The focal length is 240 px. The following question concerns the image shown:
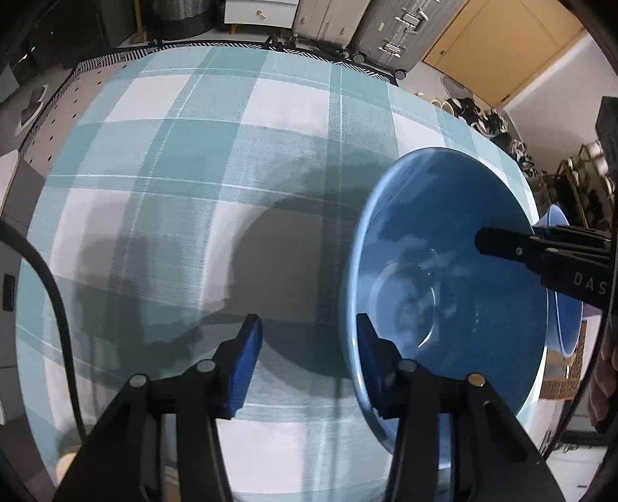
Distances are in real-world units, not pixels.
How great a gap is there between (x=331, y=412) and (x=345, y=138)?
0.725ft

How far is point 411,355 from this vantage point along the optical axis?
0.159 m

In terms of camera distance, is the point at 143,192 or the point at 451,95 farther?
the point at 451,95

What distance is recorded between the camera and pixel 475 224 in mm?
150

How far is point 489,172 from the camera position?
12.1 centimetres

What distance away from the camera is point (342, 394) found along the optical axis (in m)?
0.144

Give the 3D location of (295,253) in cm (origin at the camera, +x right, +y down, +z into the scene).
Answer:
(-0.9, 0.1, 16.0)

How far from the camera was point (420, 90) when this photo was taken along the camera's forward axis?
40.32 inches

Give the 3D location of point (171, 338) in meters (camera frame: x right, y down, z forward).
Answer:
(-0.087, 0.055, 0.127)

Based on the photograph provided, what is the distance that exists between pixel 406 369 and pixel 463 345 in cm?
12.0

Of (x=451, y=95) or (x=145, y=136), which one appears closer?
(x=145, y=136)

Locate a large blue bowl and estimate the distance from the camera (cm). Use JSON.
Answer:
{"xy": [446, 279], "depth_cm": 17.1}

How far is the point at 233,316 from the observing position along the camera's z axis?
0.462ft

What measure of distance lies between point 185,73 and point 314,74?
0.463 feet

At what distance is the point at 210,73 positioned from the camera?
184mm

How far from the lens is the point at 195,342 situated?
13.0cm

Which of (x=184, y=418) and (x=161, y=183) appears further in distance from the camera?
(x=161, y=183)

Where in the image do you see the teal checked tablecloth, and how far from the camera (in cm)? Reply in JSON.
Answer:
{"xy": [200, 161], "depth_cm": 16.0}

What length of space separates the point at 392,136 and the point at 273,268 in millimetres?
176
